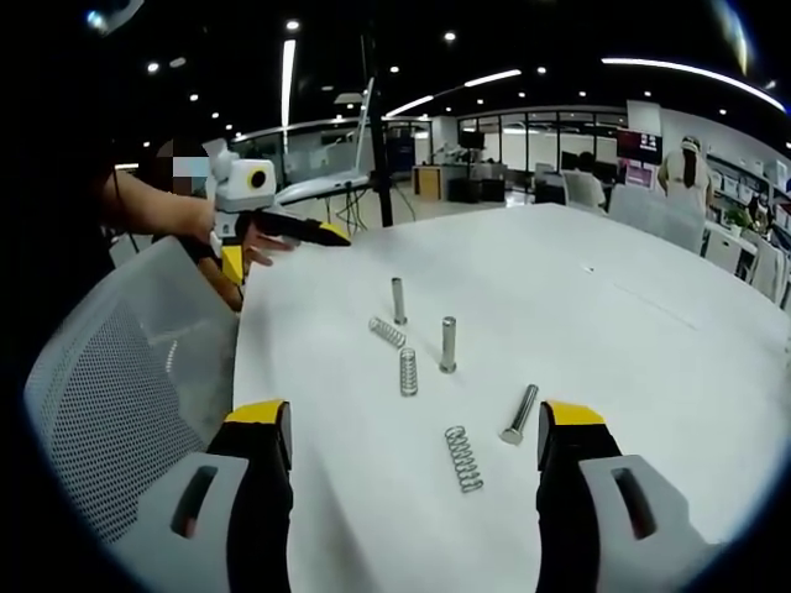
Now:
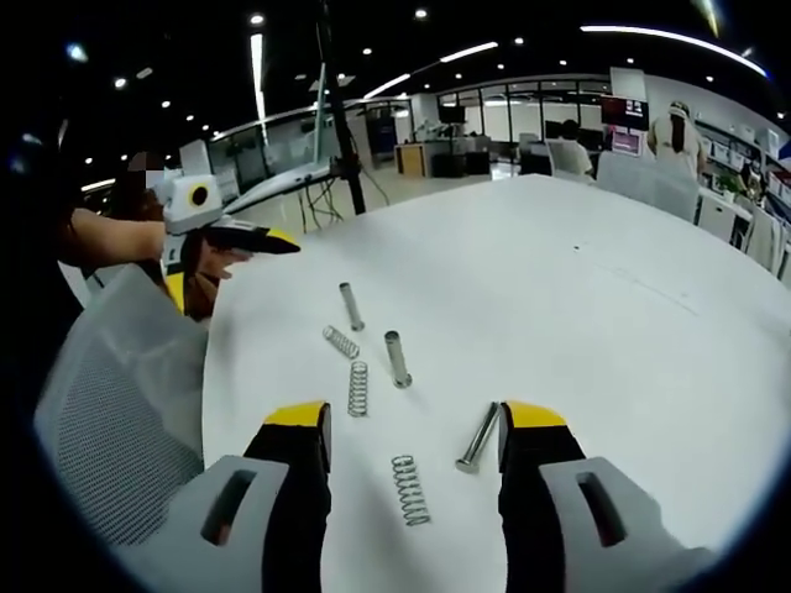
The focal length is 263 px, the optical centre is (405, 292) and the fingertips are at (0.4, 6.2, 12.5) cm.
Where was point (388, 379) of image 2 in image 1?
[434, 365]
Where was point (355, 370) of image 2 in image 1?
[404, 356]
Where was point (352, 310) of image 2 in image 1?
[399, 305]
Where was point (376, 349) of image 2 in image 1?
[421, 339]
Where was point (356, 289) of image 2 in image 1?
[404, 285]
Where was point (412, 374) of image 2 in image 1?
[455, 362]
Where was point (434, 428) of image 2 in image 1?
[479, 405]
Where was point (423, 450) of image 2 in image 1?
[471, 423]
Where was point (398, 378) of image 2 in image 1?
[445, 364]
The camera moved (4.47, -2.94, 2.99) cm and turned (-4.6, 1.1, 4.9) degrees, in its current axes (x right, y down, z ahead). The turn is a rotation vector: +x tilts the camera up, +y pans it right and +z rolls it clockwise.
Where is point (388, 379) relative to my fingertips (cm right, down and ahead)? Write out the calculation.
In image 1: (434, 365)
Lens distortion: small
Without the rotation = (434, 365) rotated by (4.6, -1.1, -4.9) degrees = (434, 340)
Disparity in x = 434 - 388 = 46 px
Pixels from centre = 434 - 405 = 29 px
Depth = (focal length × move right - pixels from centre × move ahead) / disparity = (263 × 4.47 - 29 × 2.99) / 46 = (1175.61 - 86.71) / 46 = 1088.9 / 46 = 23.7 cm
Right of the camera ≈ -1.6 cm
Down from the camera ≈ 8.2 cm
From the fingertips = (right, down, depth) - fingertips = (-1.6, 8.2, 23.7) - (0.4, 6.2, 12.5) = (-2.0, 2.0, 11.2) cm
Would closing now pinch that exact spot? no
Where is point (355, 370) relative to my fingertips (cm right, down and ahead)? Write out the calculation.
In image 1: (404, 356)
Lens distortion: small
Without the rotation = (404, 356) rotated by (4.6, -1.1, -4.9) degrees = (404, 334)
Disparity in x = 404 - 355 = 49 px
Pixels from centre = 404 - 405 = -1 px
Depth = (focal length × move right - pixels from centre × move ahead) / disparity = (263 × 4.47 - (-1) × 2.99) / 49 = (1175.61 - (-2.99)) / 49 = 1178.6 / 49 = 24.1 cm
Right of the camera ≈ -4.8 cm
Down from the camera ≈ 7.4 cm
From the fingertips = (right, down, depth) - fingertips = (-4.8, 7.4, 24.1) - (0.4, 6.2, 12.5) = (-5.2, 1.2, 11.6) cm
Would closing now pinch that exact spot? no
